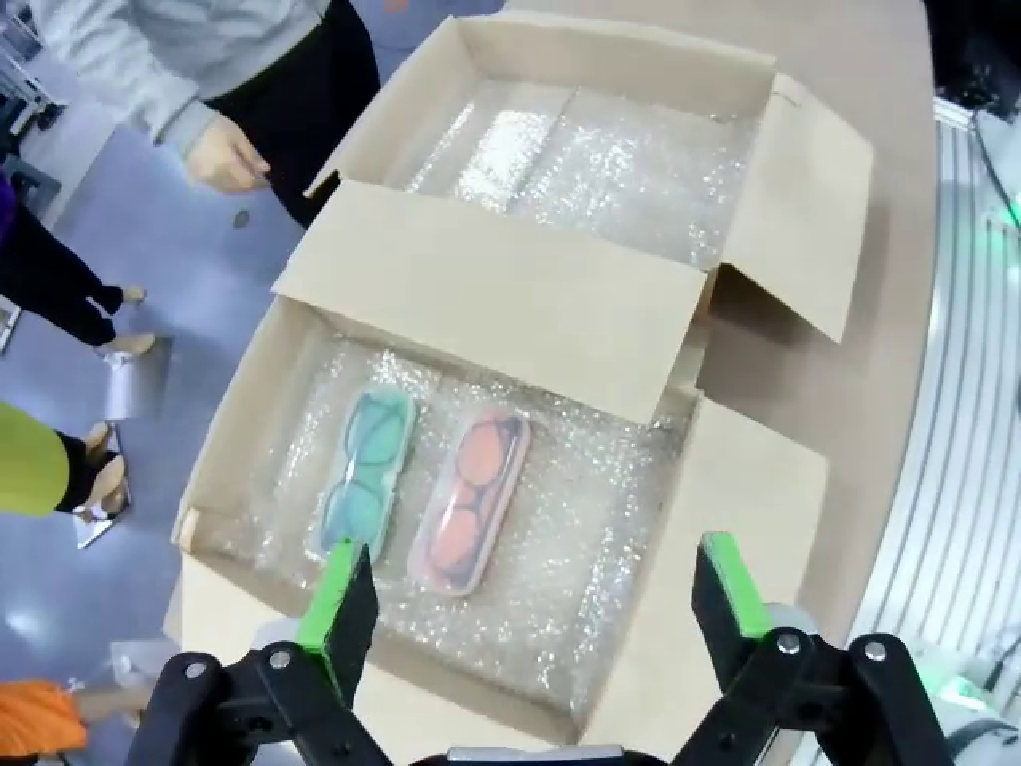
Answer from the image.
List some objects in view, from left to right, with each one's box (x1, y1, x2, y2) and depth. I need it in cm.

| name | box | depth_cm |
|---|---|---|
| open cardboard box | [168, 14, 871, 763] | 43.6 |
| clear bubble wrap | [204, 337, 691, 725] | 44.5 |
| green glasses case | [321, 386, 416, 562] | 52.0 |
| clear bubble wrap | [386, 80, 758, 270] | 54.2 |

